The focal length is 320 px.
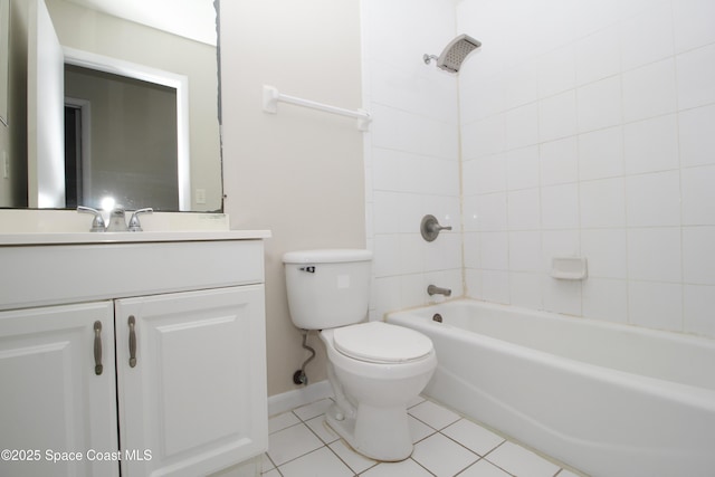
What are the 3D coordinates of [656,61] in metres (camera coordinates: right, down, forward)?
(1.23, -0.73, 1.31)

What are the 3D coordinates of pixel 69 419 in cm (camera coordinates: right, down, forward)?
(-66, 41, 73)

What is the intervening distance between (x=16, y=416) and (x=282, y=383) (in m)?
0.89

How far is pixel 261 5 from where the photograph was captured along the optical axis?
4.57 ft

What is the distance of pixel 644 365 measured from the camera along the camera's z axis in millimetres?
1299

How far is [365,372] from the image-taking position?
1.01 meters

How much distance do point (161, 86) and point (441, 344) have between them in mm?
1557

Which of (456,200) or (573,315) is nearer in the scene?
(573,315)

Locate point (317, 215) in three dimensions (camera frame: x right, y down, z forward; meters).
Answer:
(-0.19, -0.11, 1.53)

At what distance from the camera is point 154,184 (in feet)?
3.87

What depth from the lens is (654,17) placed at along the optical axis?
4.32ft

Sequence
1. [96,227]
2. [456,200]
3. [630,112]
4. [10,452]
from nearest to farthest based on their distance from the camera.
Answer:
[10,452] < [96,227] < [630,112] < [456,200]

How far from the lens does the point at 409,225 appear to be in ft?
6.02

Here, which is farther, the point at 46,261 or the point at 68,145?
the point at 68,145

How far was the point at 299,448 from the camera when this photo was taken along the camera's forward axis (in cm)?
119

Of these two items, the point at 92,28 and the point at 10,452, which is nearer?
the point at 10,452

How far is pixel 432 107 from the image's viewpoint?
1.97 metres

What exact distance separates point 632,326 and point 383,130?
1479 millimetres

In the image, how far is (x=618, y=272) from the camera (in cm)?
143

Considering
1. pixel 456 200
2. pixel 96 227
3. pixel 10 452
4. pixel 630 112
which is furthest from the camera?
pixel 456 200

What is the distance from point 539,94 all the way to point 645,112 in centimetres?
48

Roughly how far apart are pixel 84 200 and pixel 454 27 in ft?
7.43

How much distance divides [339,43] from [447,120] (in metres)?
0.82
